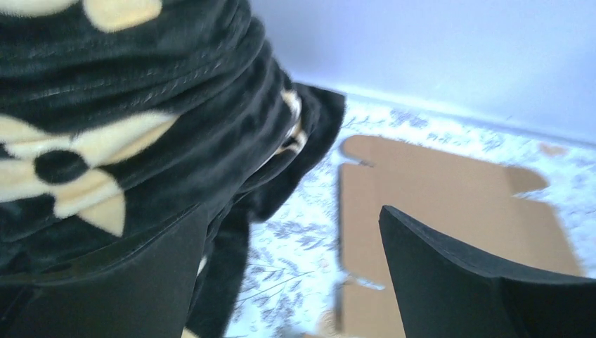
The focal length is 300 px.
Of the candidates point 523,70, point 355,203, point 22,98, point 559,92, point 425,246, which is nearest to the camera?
point 425,246

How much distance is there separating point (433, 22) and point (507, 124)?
1.015 ft

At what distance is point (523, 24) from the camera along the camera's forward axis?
44.8 cm

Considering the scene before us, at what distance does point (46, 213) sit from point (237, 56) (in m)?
0.19

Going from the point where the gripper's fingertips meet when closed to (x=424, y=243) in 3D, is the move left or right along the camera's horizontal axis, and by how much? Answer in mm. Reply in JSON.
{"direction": "right", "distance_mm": 43}

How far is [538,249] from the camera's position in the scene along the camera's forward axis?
45.0cm

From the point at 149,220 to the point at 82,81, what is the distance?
0.11 metres

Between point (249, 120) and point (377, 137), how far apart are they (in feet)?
0.91

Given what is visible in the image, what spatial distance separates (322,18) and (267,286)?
374mm

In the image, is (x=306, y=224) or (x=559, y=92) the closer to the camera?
(x=306, y=224)

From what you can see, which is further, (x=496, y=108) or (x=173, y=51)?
(x=496, y=108)

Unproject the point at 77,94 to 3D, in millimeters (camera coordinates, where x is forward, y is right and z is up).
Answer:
(190, -141, 50)

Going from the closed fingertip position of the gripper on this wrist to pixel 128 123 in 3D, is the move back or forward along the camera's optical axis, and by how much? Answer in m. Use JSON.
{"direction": "forward", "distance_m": 0.059}

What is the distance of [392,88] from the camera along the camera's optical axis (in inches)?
21.66

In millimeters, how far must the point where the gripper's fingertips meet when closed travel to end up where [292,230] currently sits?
229

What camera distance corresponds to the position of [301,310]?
1.057 ft

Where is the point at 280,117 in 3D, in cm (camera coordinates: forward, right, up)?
(32.6, -2.1, 5.8)

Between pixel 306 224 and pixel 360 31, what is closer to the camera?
pixel 306 224

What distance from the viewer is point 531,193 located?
0.52 meters

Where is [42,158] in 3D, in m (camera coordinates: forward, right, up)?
(0.196, -0.169, 0.009)

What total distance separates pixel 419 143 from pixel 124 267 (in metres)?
0.51

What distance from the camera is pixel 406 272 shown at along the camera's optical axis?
114 millimetres

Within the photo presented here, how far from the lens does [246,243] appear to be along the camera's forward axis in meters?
0.34

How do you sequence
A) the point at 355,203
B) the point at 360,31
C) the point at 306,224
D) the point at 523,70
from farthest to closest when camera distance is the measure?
1. the point at 523,70
2. the point at 360,31
3. the point at 355,203
4. the point at 306,224

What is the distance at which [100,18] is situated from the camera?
0.605 feet

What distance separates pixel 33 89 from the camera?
0.591 ft

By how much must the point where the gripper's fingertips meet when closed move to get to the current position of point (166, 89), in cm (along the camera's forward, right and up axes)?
(6.7, -9.3, 7.8)
